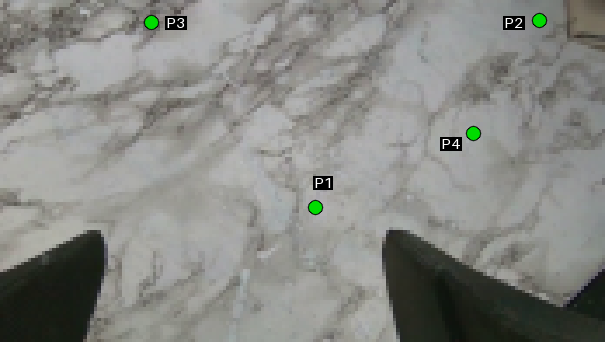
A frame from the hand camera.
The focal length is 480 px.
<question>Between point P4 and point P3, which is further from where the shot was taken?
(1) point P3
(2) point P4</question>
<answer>(2) point P4</answer>
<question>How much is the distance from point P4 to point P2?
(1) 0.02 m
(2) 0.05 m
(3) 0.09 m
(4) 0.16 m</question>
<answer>(4) 0.16 m</answer>
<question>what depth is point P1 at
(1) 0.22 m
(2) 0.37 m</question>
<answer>(2) 0.37 m</answer>
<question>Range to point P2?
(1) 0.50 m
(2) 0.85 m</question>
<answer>(1) 0.50 m</answer>
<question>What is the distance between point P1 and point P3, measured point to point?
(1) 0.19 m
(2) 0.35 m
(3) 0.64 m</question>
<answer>(1) 0.19 m</answer>
